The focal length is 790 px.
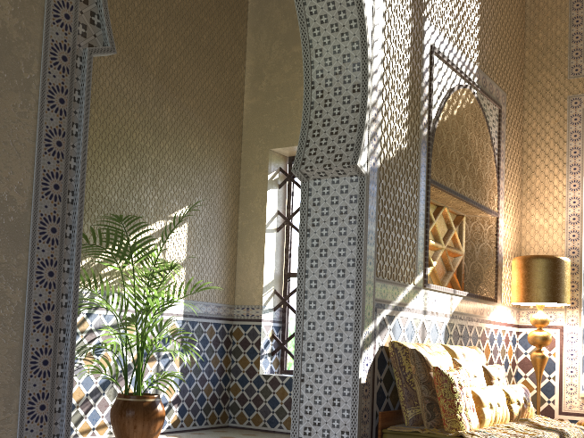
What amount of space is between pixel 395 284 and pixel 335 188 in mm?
1169

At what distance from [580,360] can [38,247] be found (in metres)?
8.75

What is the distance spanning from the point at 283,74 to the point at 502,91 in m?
4.52

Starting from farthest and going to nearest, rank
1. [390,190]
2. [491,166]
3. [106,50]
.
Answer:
[491,166] > [390,190] > [106,50]

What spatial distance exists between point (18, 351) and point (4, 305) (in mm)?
255

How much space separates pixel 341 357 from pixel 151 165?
6237 mm

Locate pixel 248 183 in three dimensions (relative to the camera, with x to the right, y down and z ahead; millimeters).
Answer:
(-784, -638, 14347)

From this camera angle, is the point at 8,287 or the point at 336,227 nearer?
the point at 8,287

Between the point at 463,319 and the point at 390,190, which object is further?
the point at 463,319

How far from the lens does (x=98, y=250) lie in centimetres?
1138

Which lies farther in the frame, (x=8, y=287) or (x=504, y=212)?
(x=504, y=212)

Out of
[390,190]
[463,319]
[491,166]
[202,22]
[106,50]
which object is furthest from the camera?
[202,22]

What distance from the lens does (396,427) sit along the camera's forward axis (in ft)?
23.8

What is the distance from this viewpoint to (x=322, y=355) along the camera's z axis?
7318 mm

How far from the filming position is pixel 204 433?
41.9 feet

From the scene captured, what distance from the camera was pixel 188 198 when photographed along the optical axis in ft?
43.2

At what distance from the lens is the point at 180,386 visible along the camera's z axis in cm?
1272

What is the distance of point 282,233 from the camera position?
14.5 metres

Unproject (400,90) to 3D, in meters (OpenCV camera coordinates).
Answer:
(1.09, -1.29, 8.16)

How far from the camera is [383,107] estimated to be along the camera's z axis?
308 inches

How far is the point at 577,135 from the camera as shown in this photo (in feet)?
37.4

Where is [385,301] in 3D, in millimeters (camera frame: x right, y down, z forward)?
(905, 806, 7663)

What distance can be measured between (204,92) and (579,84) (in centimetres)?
598
